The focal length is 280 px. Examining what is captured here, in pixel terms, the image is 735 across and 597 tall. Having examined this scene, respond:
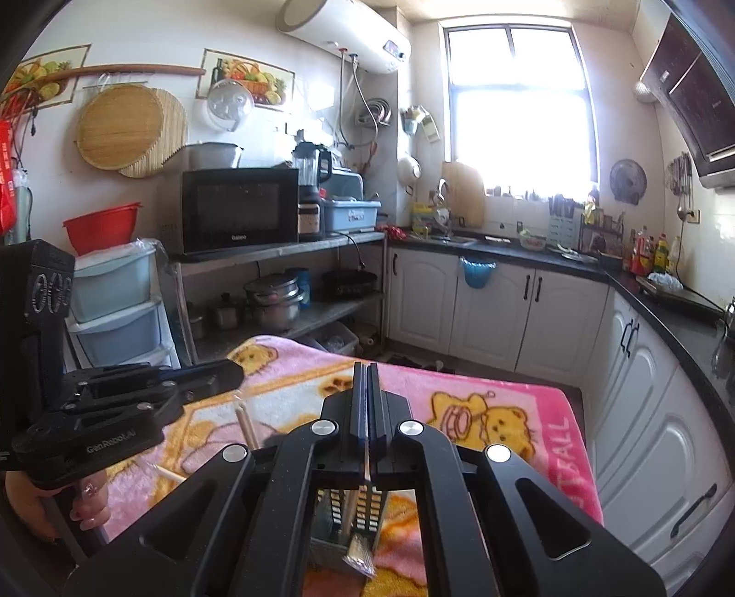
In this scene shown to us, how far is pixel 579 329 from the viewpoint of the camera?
1114 mm

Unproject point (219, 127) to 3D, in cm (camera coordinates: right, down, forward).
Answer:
(-65.9, -79.3, 97.7)

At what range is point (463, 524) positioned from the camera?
42mm

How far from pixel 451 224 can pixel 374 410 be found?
194.3cm

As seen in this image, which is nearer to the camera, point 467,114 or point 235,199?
point 235,199

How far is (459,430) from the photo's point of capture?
17.23 inches

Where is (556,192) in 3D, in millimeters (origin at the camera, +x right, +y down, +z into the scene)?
(1308, -751, 1488)

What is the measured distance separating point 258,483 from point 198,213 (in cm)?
86.4

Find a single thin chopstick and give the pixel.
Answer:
[352,508]

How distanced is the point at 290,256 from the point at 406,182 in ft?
3.155

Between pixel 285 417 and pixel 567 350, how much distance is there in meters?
1.394

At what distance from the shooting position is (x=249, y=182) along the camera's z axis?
77.8 centimetres

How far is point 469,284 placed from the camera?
54.33 inches

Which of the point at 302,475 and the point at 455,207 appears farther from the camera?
the point at 455,207

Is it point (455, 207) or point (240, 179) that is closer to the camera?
point (240, 179)

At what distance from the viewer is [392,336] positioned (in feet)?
5.933

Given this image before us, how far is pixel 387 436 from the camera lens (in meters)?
0.078

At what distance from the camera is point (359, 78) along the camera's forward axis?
1.484 m
